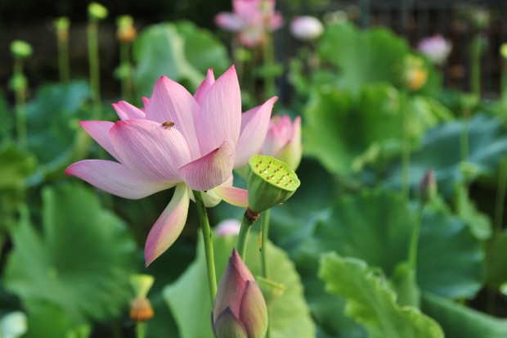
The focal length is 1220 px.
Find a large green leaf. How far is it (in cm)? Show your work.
Pixel: (391, 241)
Endpoints: (325, 217), (482, 269)
Apparent span = sqrt((482 - 325)^2 + (269 - 217)^2) = 165 px
Real span ≈ 38.8 cm
Depth = focal length * real span / apparent span = 1220 * 38.8 / 165 = 286.9 cm
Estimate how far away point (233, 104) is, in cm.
159.6
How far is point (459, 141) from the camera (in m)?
3.854
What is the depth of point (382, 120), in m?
3.866
